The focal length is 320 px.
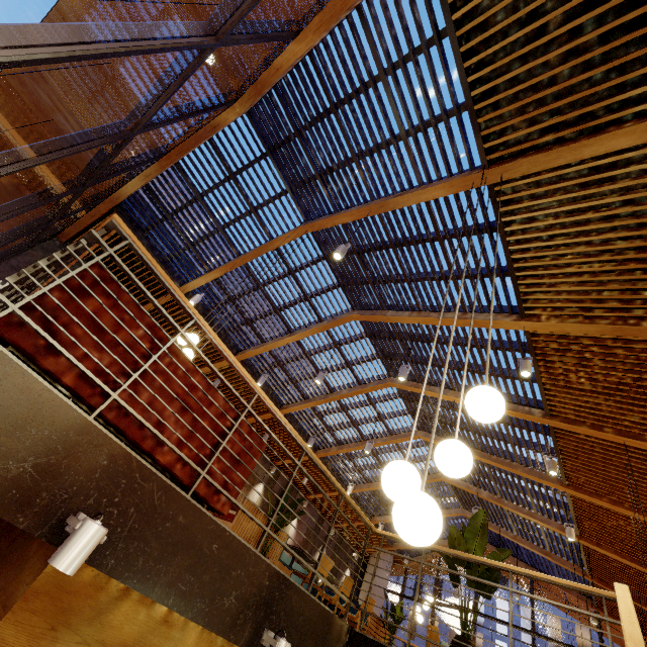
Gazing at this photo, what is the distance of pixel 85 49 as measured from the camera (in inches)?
94.0

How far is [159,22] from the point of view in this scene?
2916 mm

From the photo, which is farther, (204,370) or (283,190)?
(204,370)

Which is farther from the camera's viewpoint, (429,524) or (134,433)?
(134,433)

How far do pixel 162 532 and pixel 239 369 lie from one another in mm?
1395

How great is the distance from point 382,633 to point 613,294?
8.57 metres

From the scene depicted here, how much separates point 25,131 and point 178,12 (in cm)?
477

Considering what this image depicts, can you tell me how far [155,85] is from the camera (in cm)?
405

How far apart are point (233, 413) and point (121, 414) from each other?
101 cm

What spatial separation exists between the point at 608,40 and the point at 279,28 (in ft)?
12.5

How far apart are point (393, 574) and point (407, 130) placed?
22654 mm

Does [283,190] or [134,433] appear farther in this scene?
[283,190]

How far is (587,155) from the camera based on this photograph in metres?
3.65

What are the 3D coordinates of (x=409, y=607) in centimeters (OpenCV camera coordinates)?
(900, 2953, 3369)

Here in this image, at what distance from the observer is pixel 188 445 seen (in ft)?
8.85

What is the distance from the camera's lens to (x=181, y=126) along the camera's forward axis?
277 inches

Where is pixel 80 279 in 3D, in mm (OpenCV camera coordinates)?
(-1745, -316, 2322)

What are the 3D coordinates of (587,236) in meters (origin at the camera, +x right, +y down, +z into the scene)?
(3.50, -1.16, 4.29)

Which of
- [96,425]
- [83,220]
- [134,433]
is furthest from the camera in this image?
[83,220]

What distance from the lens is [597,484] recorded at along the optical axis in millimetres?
7355

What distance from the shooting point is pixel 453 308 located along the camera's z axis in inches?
272

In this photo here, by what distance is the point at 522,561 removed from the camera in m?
13.7

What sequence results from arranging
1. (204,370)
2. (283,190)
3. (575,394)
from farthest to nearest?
(204,370)
(283,190)
(575,394)
